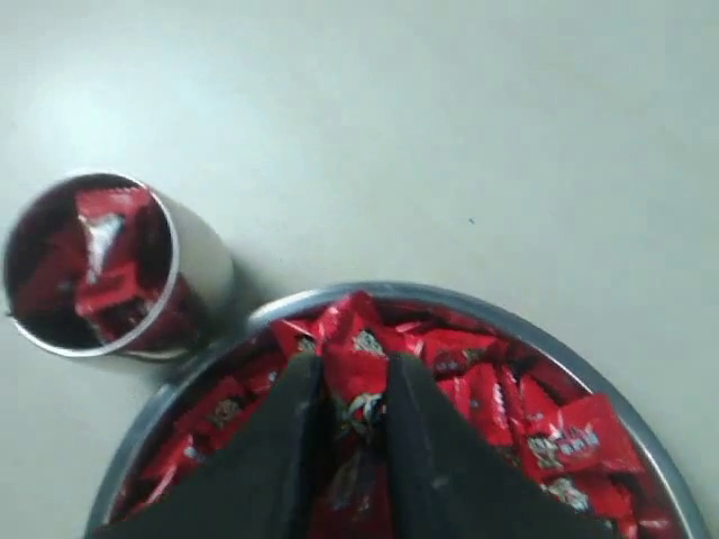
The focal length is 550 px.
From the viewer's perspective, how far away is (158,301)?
0.627 ft

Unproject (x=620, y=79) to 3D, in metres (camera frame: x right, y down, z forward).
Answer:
(0.131, -0.084, 0.279)

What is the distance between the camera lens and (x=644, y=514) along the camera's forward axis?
212 millimetres

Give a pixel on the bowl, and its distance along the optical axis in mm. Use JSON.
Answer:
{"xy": [449, 300], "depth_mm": 223}

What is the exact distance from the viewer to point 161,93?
0.302 meters

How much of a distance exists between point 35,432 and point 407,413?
0.778ft

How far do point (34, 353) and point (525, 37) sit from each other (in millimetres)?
293

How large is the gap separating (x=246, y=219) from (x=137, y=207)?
3.28 inches

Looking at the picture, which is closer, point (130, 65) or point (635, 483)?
point (635, 483)

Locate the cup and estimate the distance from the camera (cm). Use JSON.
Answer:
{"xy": [198, 264], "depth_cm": 21.5}

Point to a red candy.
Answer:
(357, 377)

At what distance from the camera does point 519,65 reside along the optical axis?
0.937 ft

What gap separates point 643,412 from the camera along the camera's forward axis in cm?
24.0

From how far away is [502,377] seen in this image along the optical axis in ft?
0.745

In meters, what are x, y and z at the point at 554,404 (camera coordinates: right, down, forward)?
(0.078, 0.063, 0.221)

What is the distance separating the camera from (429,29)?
29.6cm

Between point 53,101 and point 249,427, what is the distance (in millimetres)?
288

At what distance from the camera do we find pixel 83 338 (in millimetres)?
202

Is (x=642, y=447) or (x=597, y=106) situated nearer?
(x=642, y=447)

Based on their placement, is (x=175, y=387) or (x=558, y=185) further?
(x=558, y=185)
